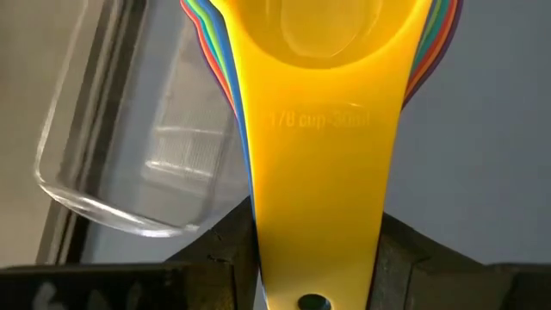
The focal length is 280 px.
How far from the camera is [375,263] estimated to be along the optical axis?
76mm

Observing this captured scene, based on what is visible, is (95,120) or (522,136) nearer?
(522,136)

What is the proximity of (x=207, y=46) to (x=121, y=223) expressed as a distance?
286 mm

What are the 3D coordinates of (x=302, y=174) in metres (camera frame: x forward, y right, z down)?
(0.071, 0.006, 0.004)

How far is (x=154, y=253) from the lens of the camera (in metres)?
0.287

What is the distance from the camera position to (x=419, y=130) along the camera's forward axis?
0.236 m

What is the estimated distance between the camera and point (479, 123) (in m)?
0.225

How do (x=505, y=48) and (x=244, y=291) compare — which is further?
(x=505, y=48)

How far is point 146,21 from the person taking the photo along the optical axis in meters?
0.324

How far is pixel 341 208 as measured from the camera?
0.242 ft

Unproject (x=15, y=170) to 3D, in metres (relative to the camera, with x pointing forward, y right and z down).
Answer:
(0.341, -0.325, 0.016)

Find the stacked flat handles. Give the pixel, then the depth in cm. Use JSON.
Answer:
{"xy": [314, 216], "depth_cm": 7.6}

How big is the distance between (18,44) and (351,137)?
0.489 m

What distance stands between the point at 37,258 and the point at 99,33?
10.57 inches

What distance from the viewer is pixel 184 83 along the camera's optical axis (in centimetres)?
30.1

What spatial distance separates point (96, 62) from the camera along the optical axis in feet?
1.029

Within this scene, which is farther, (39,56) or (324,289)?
(39,56)
